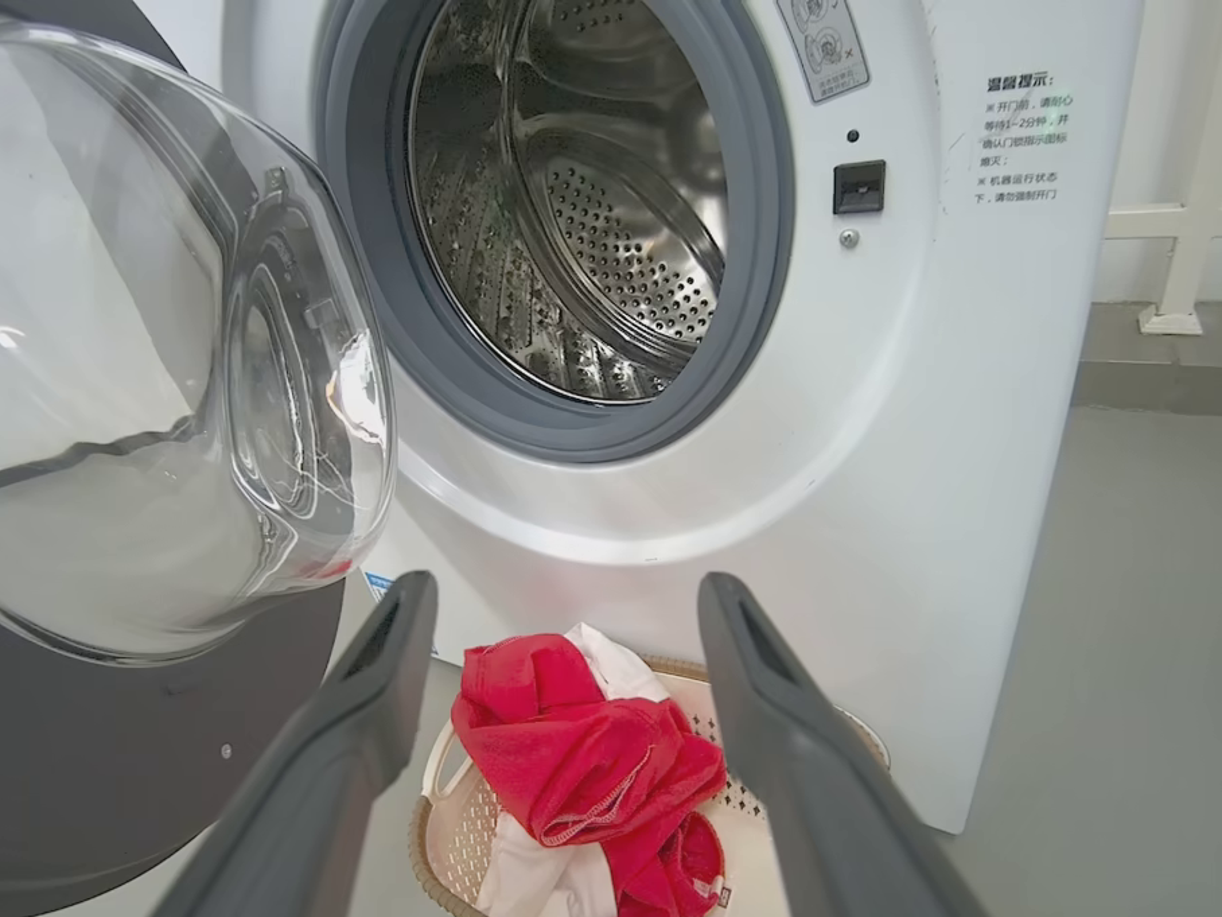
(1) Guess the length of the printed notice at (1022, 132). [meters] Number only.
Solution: 0.046
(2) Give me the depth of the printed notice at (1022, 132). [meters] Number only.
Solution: 0.242
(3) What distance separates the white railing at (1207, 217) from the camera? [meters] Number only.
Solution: 0.803
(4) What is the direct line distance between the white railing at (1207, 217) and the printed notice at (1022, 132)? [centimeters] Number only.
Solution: 89.8
